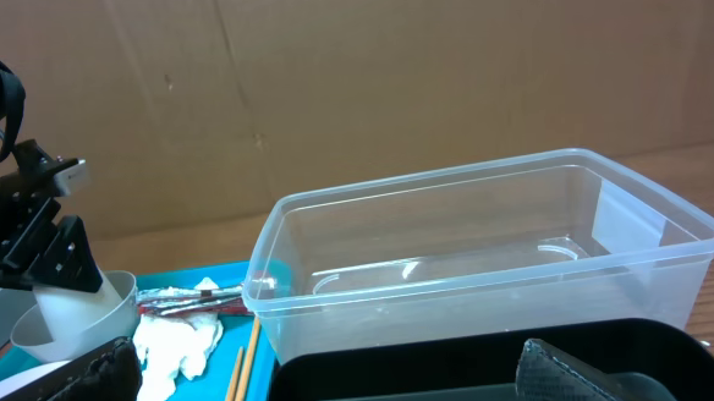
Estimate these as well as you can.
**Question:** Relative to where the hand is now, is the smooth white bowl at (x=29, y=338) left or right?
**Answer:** Compared with the jaws, the smooth white bowl at (x=29, y=338) is off to the left.

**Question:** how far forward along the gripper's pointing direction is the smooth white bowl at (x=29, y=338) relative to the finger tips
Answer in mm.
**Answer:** Looking down the gripper's axis, the fingertips are behind the smooth white bowl at (x=29, y=338) by 231 mm.

